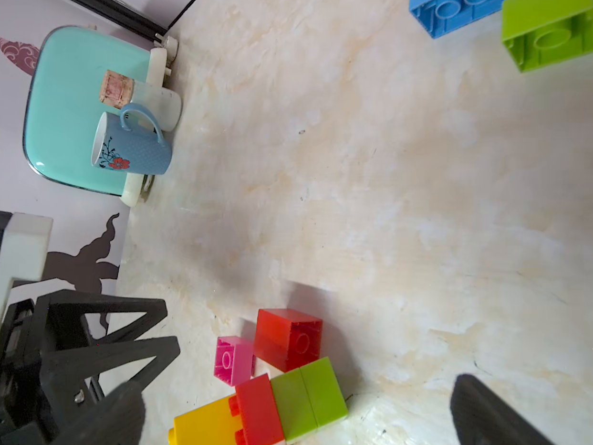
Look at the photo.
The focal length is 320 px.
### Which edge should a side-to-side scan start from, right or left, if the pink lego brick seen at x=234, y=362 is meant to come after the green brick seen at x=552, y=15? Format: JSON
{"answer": "right"}

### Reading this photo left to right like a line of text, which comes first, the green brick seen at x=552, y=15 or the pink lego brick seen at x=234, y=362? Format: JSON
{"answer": "the pink lego brick"}

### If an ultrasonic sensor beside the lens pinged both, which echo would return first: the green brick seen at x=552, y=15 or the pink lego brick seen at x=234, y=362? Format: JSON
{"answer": "the green brick"}

